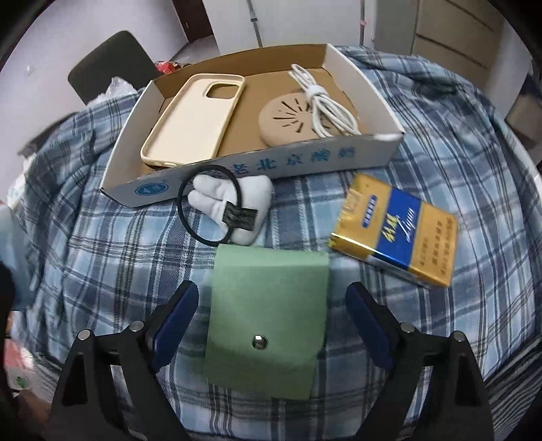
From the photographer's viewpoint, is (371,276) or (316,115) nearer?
(371,276)

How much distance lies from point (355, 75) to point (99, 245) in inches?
12.23

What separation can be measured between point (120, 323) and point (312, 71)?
1.138ft

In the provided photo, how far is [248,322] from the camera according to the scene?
111 mm

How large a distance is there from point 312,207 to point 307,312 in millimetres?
72

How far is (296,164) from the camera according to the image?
0.139 m

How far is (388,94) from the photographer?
181 millimetres

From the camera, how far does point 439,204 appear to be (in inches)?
4.95

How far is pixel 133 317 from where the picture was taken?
0.423ft

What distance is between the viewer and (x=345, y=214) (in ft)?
0.399

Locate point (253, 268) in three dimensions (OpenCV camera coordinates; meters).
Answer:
(-0.010, 0.024, 0.120)

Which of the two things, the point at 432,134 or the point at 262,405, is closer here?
the point at 262,405

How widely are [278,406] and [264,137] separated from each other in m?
0.197

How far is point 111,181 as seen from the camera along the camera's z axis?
0.141 meters

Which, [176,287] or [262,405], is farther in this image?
[176,287]

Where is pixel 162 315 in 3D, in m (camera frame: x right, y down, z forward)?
(-0.047, 0.038, 0.076)

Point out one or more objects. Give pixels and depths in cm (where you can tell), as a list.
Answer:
- black hair tie [190,221]
- green snap pouch [268,322]: 11.0 cm
- white plush tooth [234,207]: 12.2 cm

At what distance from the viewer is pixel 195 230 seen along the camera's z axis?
15.0cm
